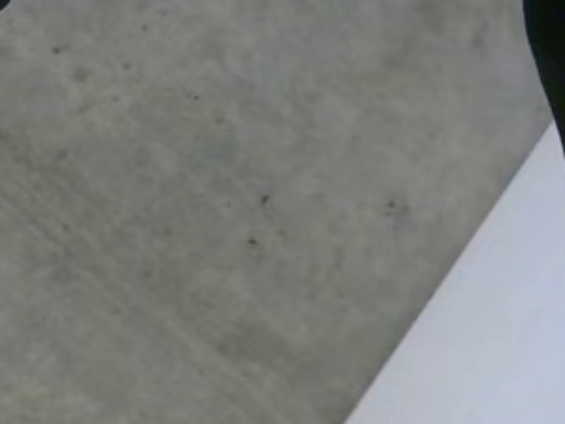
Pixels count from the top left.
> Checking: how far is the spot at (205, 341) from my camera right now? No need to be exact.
Around 59cm.
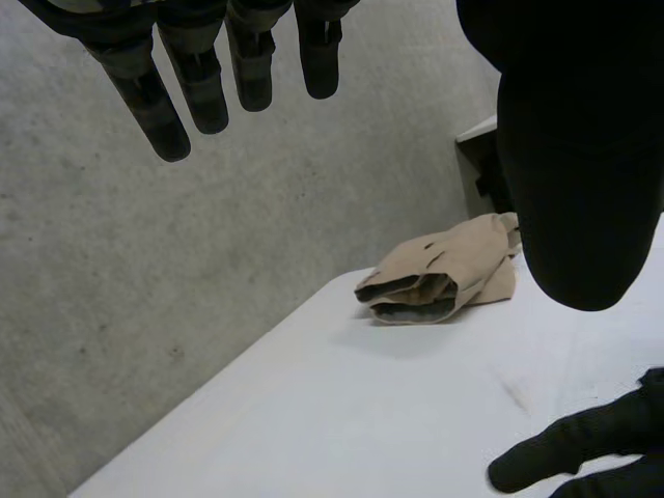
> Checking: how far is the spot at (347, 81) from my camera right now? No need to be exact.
Around 116cm.
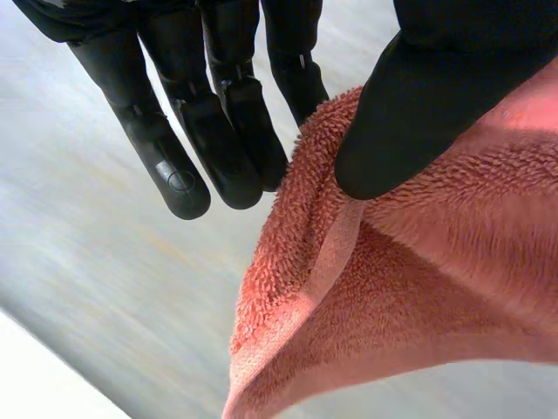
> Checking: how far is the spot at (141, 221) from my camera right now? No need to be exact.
Around 54cm.
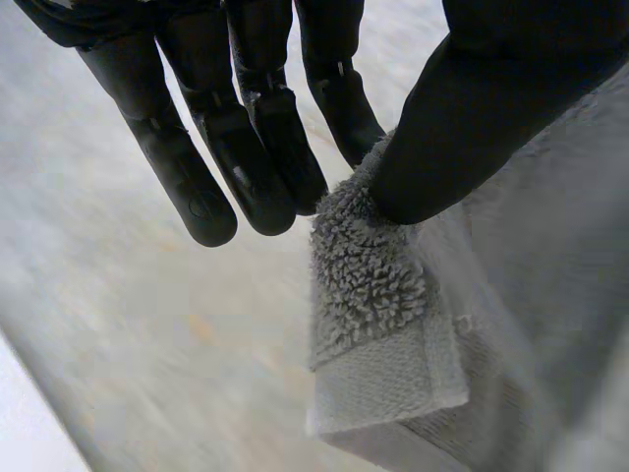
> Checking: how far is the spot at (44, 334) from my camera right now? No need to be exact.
Around 57cm.
